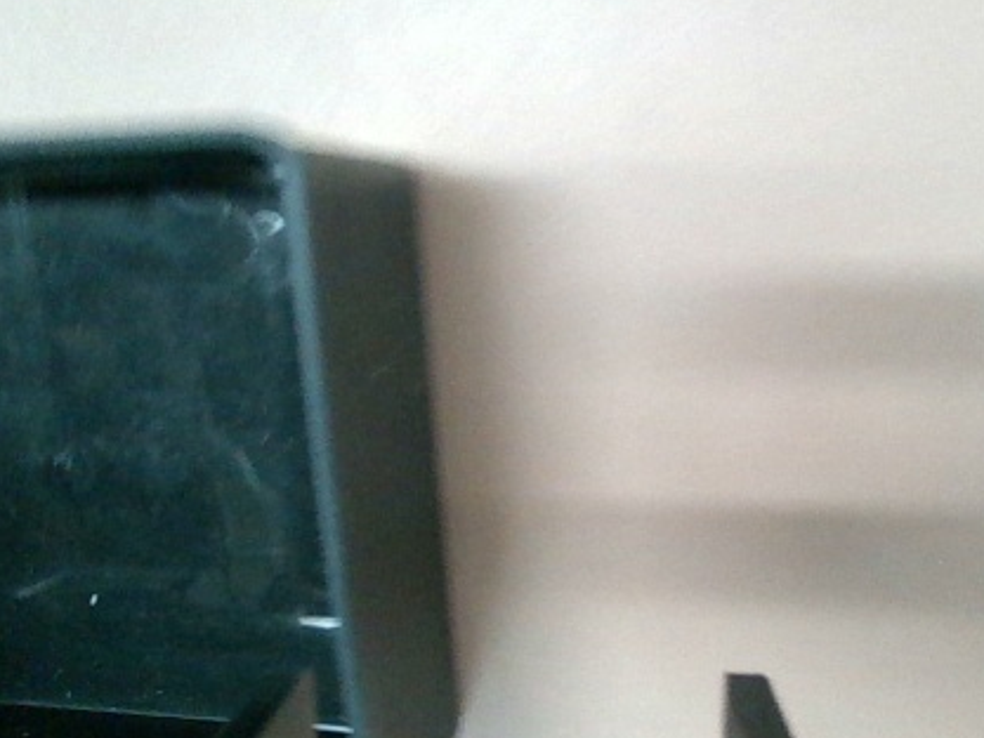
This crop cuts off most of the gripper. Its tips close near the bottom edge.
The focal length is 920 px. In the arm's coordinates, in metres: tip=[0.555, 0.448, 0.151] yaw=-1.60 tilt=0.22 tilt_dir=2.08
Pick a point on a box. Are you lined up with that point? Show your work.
Box: pixel (133, 493)
Going straight down, the gripper lands at: (633, 454)
Gap right in the image: about -0.185 m
Gap up in the image: about -0.018 m
Image right, in the arm's axes = (cos(yaw), sin(yaw)) = (cos(-1.60), sin(-1.60)) = (-0.029, -1.000)
Image up, in the arm's axes = (-sin(yaw), cos(yaw)) = (1.000, -0.029)
Move = gap right * image right + gap up * image up = -0.185 * (-0.029, -1.000) + (-0.018) * (1.000, -0.029) = (-0.013, 0.186) m
Target = tip + move = (0.555, 0.448) + (-0.013, 0.186) = (0.542, 0.634) m
Distance to move = sqrt((-0.013)^2 + 0.186^2) = 0.186 m
Lined up (within 0.02 m)? 0.186 >= 0.02, so no
